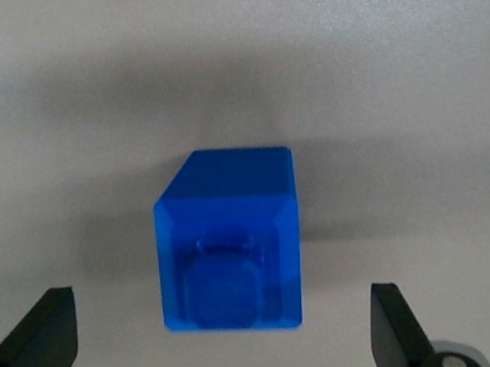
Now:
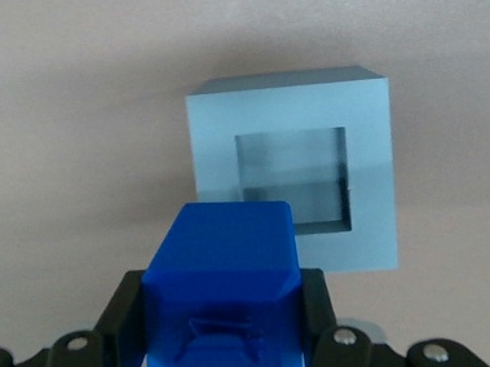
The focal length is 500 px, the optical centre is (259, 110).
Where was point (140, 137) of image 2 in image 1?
out of view
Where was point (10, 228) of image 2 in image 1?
[437, 198]
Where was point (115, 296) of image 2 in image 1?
on the gripper
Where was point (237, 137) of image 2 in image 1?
out of view
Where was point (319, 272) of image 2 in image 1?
on the gripper
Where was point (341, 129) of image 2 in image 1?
out of view
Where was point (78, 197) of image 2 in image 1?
out of view
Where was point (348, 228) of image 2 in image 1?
out of view
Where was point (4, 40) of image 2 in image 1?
out of view
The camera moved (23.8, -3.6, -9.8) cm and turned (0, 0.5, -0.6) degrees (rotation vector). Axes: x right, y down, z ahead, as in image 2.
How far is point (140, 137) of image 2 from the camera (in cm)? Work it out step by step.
Same point in image 1: out of view, so can't triangulate
Depth by eye ≈ 30.9 cm
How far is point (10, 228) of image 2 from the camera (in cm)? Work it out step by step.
Same point in image 1: (437, 198)
Lens distortion: small
Corrected for the turn = (437, 198) rotated by (0, -0.5, 0.6) degrees = (431, 200)
Disparity in x = 431 - 10 = 421 px
Pixels from centre = 431 - 259 = 172 px
Depth = (focal length * move right - pixels from centre * move ahead) / disparity = (500 * 23.8 - 172 * (-9.8)) / 421 = (11900 - (-1685.6)) / 421 = 13585.6 / 421 = 32.3 cm
